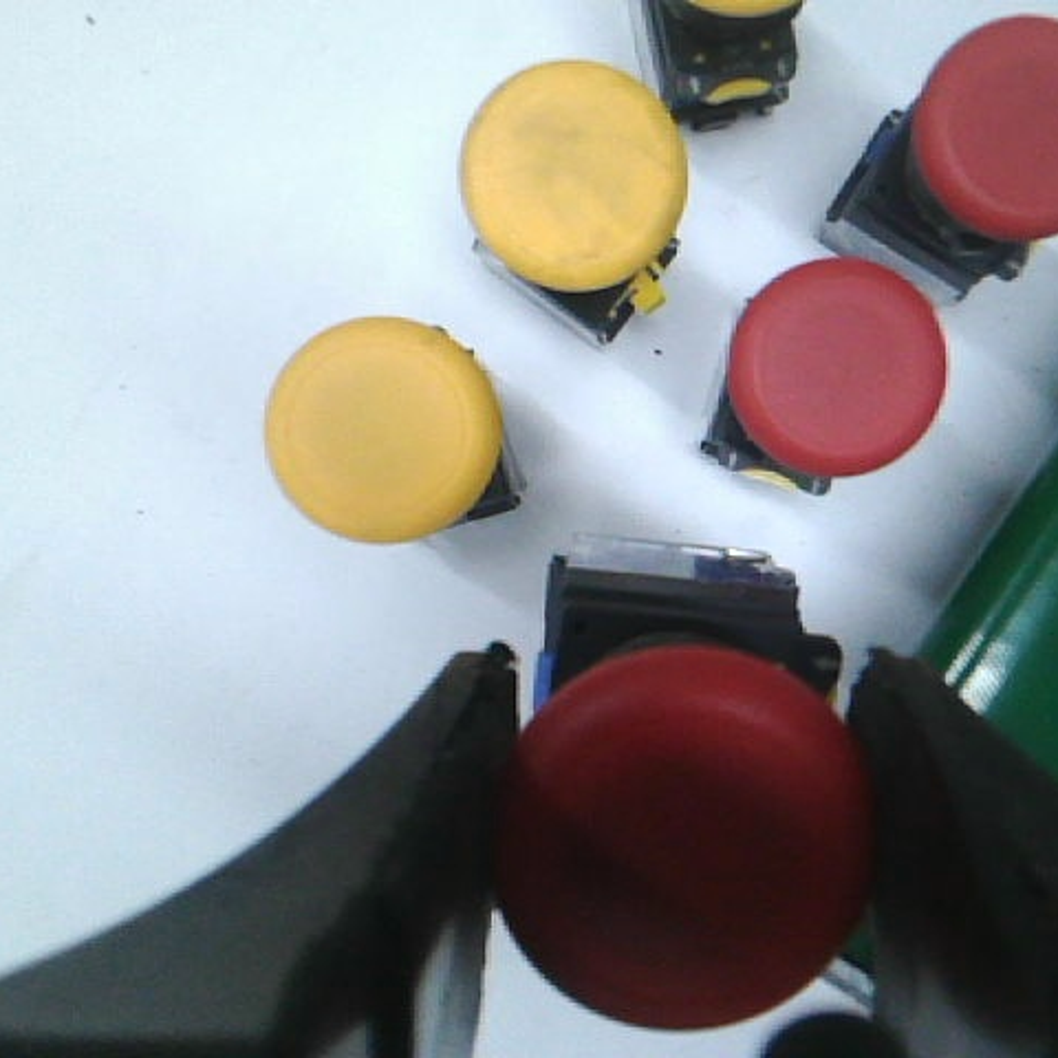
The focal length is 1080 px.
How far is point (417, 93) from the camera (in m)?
0.252
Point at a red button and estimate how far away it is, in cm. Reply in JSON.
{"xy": [686, 825], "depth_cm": 10.6}
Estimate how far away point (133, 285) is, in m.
0.248
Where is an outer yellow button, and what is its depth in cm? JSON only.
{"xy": [382, 413], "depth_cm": 17.9}
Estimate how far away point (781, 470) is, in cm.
22.1
